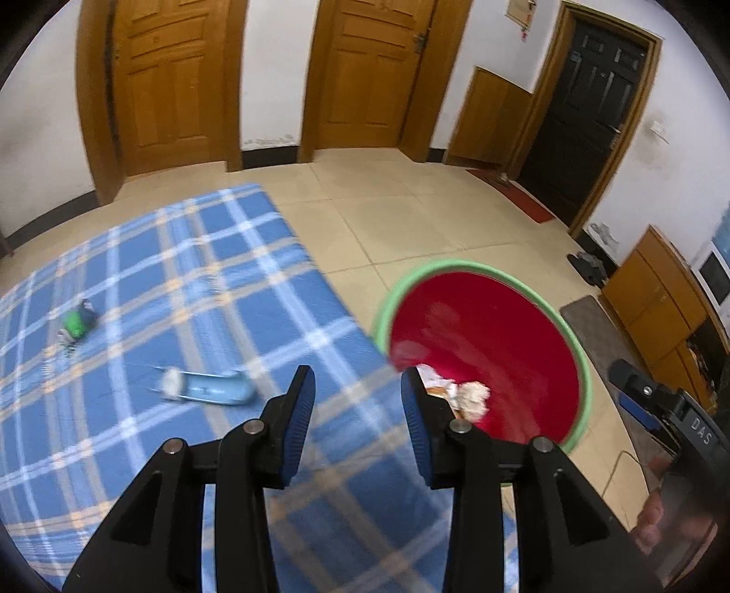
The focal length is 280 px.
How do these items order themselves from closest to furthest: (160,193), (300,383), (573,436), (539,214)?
(300,383), (573,436), (160,193), (539,214)

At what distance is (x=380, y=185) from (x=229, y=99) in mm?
1014

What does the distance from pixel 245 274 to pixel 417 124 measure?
2.094 meters

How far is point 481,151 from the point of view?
78.94 inches

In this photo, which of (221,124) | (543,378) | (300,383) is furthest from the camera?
(221,124)

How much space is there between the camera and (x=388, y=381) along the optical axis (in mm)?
182

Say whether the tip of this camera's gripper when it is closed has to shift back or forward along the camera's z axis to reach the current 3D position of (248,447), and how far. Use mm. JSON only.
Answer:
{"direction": "back", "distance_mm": 65}

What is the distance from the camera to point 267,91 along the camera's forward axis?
3.726 feet

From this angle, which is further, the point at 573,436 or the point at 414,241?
the point at 414,241

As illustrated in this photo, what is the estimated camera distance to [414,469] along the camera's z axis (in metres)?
0.145

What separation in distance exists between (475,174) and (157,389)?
2.441 metres

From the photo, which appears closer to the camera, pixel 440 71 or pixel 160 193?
pixel 160 193

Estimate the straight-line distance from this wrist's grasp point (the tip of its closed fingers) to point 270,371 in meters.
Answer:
0.073

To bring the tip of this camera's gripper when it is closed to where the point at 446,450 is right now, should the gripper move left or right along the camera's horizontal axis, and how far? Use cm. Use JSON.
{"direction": "right", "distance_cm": 2.5}

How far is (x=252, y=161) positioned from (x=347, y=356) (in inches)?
65.10

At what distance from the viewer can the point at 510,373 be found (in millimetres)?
364

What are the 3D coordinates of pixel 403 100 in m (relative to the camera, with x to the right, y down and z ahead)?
(0.318, -1.526, 1.712)

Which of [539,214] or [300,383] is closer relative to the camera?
[300,383]

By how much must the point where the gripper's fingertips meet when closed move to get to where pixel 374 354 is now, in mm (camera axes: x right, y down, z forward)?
(9, 2, 63)

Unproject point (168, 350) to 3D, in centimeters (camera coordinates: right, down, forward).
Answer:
(-13.9, 3.5, 16.5)

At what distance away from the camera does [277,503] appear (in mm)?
120

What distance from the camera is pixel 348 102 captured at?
1574 mm

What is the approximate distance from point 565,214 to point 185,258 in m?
2.622

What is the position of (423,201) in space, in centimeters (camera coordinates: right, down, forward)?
(35.5, -57.4, 150.7)

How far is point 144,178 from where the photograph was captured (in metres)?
1.299

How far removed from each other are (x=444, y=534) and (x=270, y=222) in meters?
0.302

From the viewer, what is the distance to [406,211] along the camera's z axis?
140.0 cm
